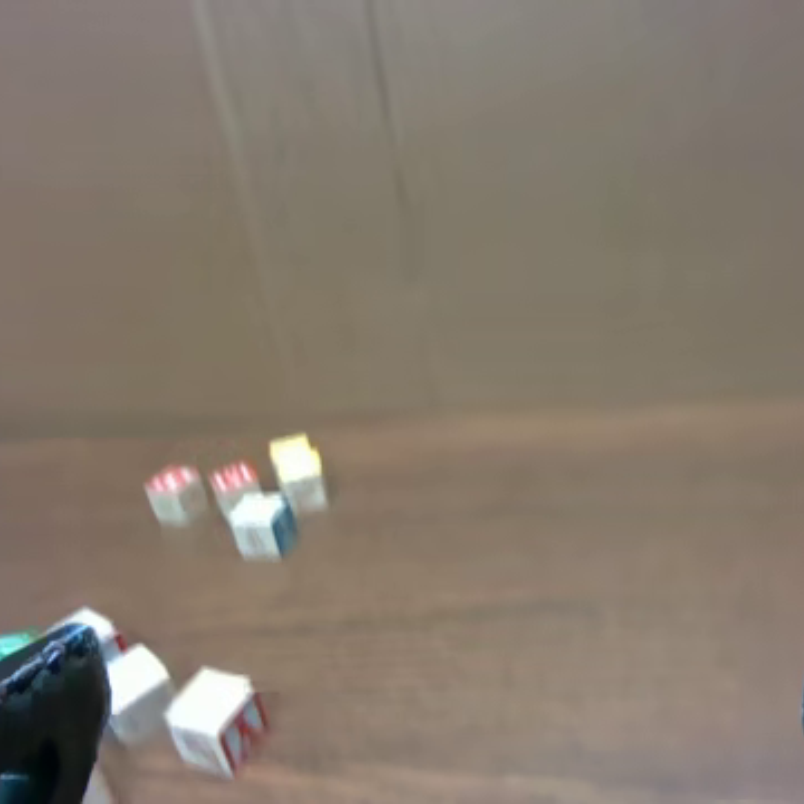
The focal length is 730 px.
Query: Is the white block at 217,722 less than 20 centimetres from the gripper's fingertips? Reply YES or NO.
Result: NO
